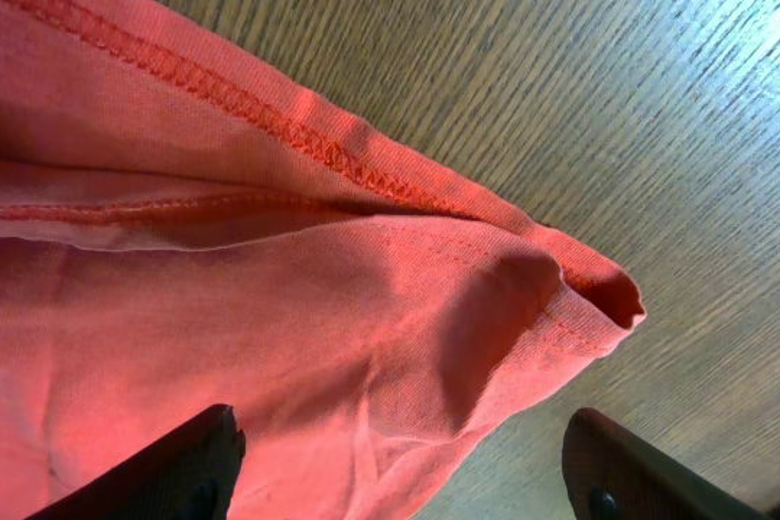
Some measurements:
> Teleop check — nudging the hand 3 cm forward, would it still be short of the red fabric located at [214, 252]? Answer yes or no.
yes
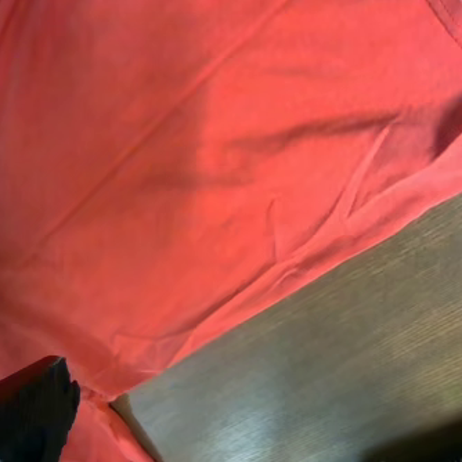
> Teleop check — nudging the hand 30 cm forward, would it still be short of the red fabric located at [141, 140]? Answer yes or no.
no
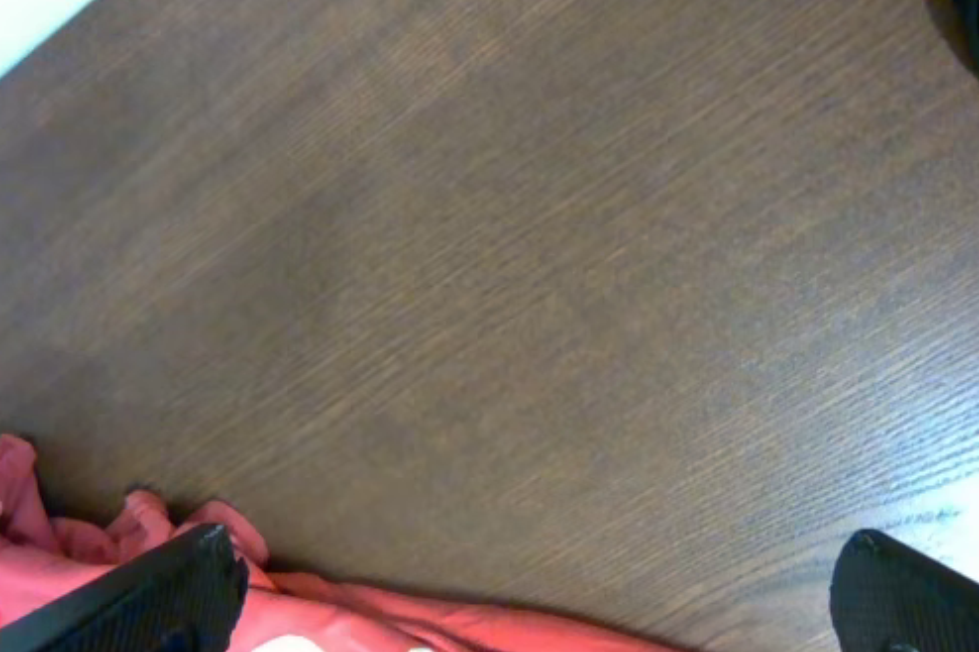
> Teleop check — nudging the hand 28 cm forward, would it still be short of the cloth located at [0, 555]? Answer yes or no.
no
